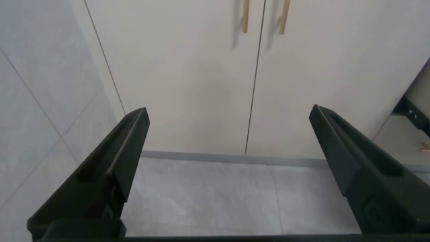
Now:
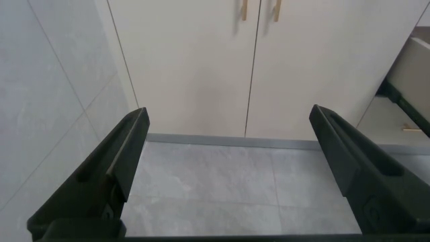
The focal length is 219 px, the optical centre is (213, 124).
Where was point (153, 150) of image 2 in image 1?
[146, 167]
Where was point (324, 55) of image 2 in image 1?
[336, 70]
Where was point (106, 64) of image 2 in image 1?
[89, 81]
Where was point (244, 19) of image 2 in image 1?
[244, 32]
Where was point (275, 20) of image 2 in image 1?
[281, 32]
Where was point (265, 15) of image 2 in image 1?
[269, 26]
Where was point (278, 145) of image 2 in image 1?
[281, 162]
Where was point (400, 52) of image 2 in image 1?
[423, 67]
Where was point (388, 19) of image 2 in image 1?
[412, 31]
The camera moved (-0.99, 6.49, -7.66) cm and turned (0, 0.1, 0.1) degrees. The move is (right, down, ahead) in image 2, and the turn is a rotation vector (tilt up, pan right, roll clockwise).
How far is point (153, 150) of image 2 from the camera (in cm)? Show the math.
Match in image 1: (146, 167)
Lens distortion: small
Without the rotation = (146, 167) rotated by (0, -0.1, -0.1) degrees = (146, 167)
Shift in y = 167 - 150 = 17 px
Pixels from centre = 167 - 124 = 43 px
Depth = (focal length · move down - pixels from centre · move ahead) / shift = (219 · 6.49 - 43 · (-7.66)) / 17 = (1421.31 - (-329.38)) / 17 = 1750.69 / 17 = 103.0 cm
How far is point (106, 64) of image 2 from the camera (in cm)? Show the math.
Match in image 1: (89, 81)
Lens distortion: small
Without the rotation = (89, 81) rotated by (0, -0.1, -0.1) degrees = (88, 81)
Shift in x = 88 - 106 = -18 px
Pixels from centre = 88 - 213 = -125 px
Depth = (focal length · move right - pixels from centre · move ahead) / shift = (219 · (-0.99) - (-125) · (-7.66)) / (-18) = (-216.81 - 957.5) / (-18) = -1174.31 / (-18) = 65.2 cm
